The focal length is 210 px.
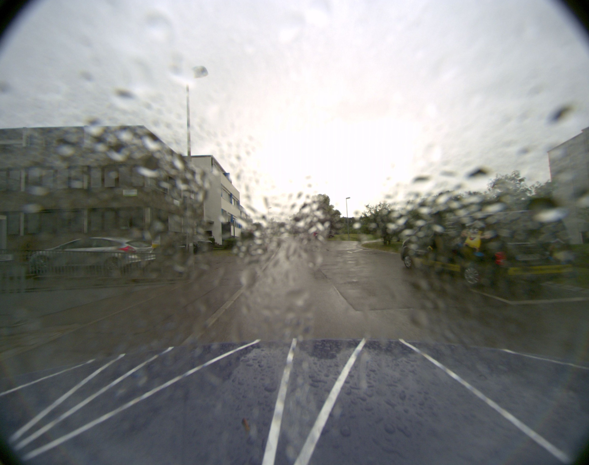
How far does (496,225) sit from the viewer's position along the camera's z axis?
467 centimetres

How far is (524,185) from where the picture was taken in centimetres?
713

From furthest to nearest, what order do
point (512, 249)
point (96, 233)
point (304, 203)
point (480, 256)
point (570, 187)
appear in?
point (304, 203) > point (570, 187) > point (96, 233) > point (480, 256) > point (512, 249)

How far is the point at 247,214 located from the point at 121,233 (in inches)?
1780

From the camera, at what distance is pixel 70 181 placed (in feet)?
59.6

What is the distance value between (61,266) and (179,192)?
1331 centimetres

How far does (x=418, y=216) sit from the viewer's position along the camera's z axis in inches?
435

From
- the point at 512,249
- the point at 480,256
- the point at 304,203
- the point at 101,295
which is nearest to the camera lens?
the point at 512,249

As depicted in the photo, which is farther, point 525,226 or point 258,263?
point 258,263

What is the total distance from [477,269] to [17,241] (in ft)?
86.2

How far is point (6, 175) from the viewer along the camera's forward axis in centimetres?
1609

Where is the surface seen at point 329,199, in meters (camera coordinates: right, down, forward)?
(7.34, -7.71, 45.10)

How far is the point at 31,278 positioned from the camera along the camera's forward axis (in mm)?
7123

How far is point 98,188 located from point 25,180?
172 inches

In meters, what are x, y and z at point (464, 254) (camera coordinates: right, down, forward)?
(4.32, 0.51, 5.31)

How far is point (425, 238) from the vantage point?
7232mm

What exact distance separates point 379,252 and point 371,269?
680 centimetres

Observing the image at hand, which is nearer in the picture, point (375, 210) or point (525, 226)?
point (525, 226)

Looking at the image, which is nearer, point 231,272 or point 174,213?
point 231,272

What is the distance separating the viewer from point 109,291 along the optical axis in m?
6.77

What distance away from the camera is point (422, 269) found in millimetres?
7882

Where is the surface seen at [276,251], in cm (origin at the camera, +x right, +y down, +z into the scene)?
(-174, 147, 1876)

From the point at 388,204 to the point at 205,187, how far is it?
2105cm
